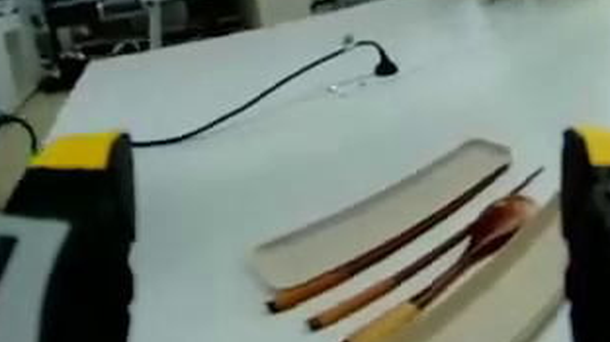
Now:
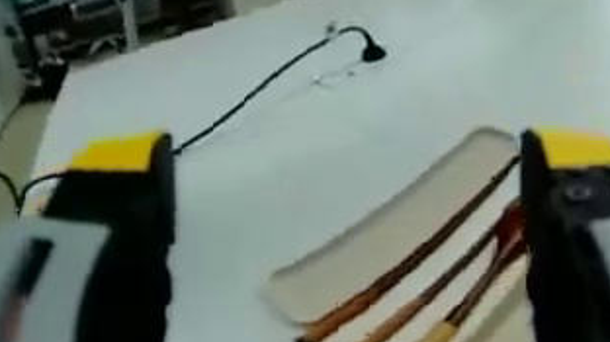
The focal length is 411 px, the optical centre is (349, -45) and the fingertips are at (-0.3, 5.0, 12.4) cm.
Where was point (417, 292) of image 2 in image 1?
[386, 275]
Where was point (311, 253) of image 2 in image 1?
[293, 232]
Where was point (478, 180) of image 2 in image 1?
[461, 185]
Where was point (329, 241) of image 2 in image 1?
[313, 223]
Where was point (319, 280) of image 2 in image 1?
[298, 256]
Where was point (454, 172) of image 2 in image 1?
[440, 177]
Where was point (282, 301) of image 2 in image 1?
[263, 270]
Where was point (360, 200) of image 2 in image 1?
[346, 193]
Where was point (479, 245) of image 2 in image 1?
[453, 240]
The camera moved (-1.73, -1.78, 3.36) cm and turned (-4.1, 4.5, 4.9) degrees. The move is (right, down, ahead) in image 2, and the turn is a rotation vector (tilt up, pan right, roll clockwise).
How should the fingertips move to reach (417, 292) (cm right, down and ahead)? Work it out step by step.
In image 1: (386, 275)
Lens distortion: too large to triangulate
Depth ~ 18.7 cm
Right of the camera ~ 4.2 cm
Down from the camera ~ 20.8 cm
From the fingertips = (right, down, depth) - fingertips = (4.2, 20.8, 18.7) - (-0.3, 5.0, 12.4) = (4.5, 15.8, 6.3) cm
Between the fingers? no
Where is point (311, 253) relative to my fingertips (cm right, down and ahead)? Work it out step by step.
In image 1: (293, 232)
Lens distortion: too large to triangulate
Depth ~ 23.7 cm
Right of the camera ~ -2.7 cm
Down from the camera ~ 21.4 cm
From the fingertips = (right, down, depth) - fingertips = (-2.7, 21.4, 23.7) - (-0.3, 5.0, 12.4) = (-2.4, 16.4, 11.3) cm
Between the fingers? no
